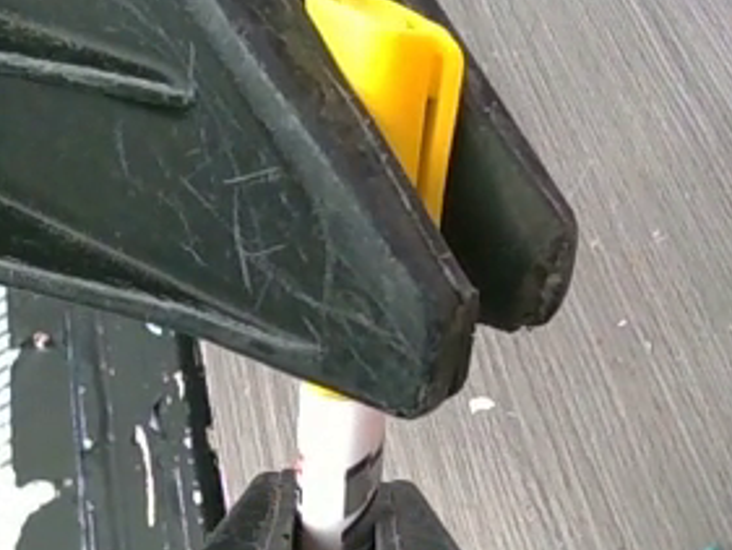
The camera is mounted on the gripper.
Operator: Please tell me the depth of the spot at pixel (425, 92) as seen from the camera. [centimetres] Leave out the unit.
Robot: 9.8
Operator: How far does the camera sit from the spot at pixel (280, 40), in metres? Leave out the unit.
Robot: 0.092
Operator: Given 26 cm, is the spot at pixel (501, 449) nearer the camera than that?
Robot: no
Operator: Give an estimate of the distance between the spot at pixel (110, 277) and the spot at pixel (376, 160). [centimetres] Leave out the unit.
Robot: 3.4
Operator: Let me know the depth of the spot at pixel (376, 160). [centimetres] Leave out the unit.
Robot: 9.2
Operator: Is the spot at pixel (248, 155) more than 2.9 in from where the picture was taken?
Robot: yes
